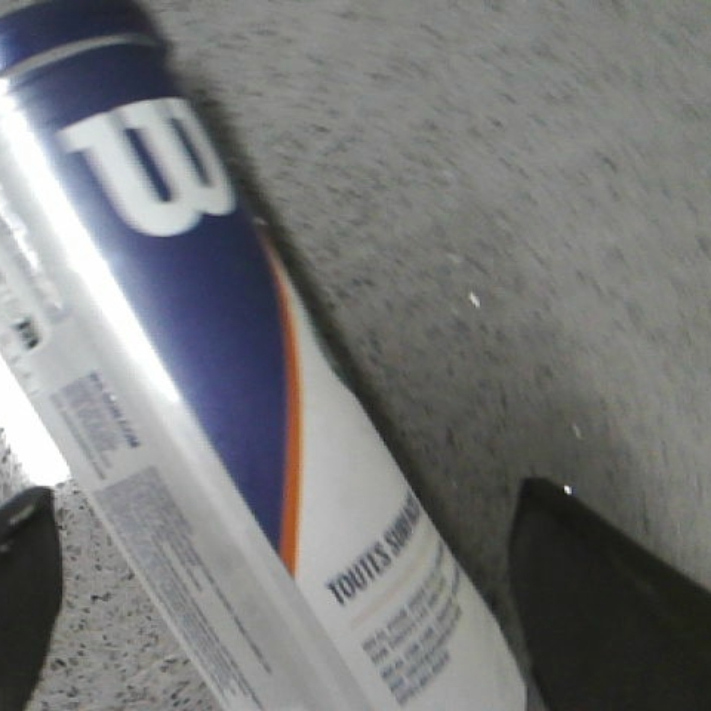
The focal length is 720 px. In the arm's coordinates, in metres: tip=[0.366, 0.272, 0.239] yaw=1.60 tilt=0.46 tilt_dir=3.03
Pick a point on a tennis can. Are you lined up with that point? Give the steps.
Tennis can: pixel (49, 154)
Spot straight below the gripper: (287, 504)
Error right in the image ≈ -0.048 m
Error up in the image ≈ 0.073 m
Image right, in the arm's axes = (cos(yaw), sin(yaw)) = (cos(1.60), sin(1.60)) = (-0.029, 1.000)
Image up, in the arm's axes = (-sin(yaw), cos(yaw)) = (-1.000, -0.029)
Move = error right * image right + error up * image up = -0.048 * (-0.029, 1.000) + 0.073 * (-1.000, -0.029) = (-0.072, -0.050) m
Target = tip + move = (0.366, 0.272) + (-0.072, -0.050) = (0.294, 0.222) m
Distance to move = sqrt((-0.072)^2 + (-0.050)^2) = 0.088 m
Lined up (within 0.02 m)? 0.088 >= 0.02, so no
